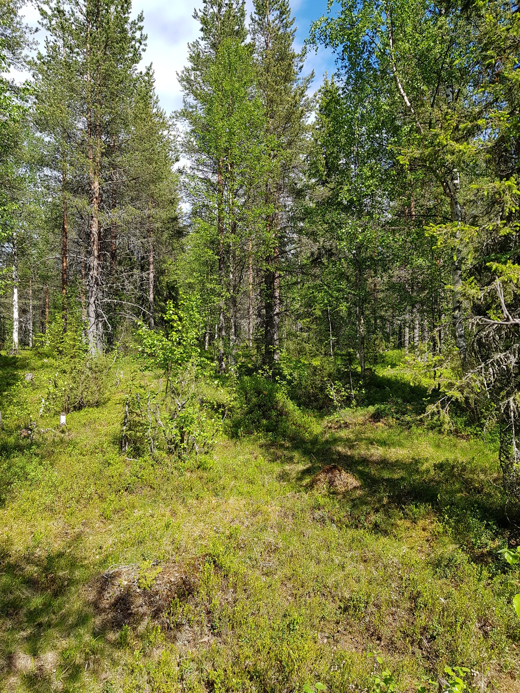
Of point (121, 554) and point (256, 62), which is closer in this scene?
point (121, 554)

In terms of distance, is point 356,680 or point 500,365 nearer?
point 356,680

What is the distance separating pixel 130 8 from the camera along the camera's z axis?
14.0 metres

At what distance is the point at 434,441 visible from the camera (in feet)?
30.3

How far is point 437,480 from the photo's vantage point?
7234 millimetres

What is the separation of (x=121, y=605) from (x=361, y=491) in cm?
512

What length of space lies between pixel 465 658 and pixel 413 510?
2.79 m

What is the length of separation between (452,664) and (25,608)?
5374 mm

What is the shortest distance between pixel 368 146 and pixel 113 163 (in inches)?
462

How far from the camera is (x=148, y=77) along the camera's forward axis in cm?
2044

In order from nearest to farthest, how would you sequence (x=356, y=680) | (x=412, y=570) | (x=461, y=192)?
(x=356, y=680)
(x=412, y=570)
(x=461, y=192)

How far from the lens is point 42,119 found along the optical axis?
50.7 feet

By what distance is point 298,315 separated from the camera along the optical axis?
54.3 feet

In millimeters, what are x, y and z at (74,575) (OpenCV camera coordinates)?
(-2834, 3495, 4848)

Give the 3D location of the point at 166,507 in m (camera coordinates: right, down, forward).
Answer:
(-1.97, 3.38, 6.67)

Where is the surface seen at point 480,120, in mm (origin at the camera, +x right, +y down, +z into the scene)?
(3411, -3492, 4918)

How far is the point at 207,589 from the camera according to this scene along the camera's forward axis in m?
4.72

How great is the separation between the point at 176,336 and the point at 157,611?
562 centimetres

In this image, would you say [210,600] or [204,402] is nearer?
[210,600]

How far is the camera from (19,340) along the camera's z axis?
47.3 m

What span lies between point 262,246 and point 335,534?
11.5m

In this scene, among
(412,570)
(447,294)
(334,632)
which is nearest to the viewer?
(334,632)

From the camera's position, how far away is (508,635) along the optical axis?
391cm
